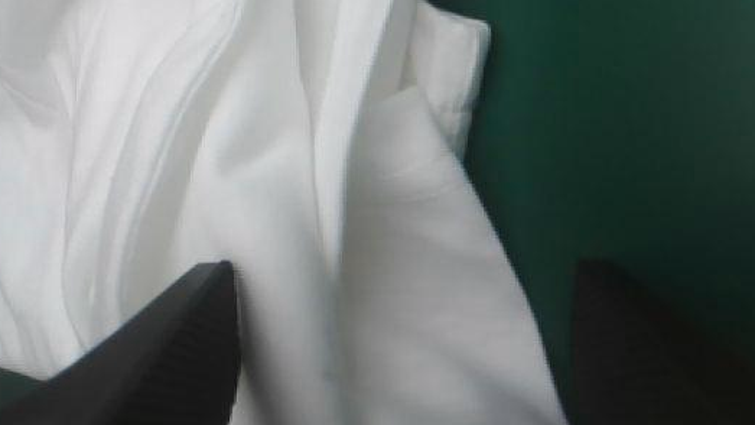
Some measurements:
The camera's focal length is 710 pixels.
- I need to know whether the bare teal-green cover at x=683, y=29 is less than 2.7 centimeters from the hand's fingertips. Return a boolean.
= False
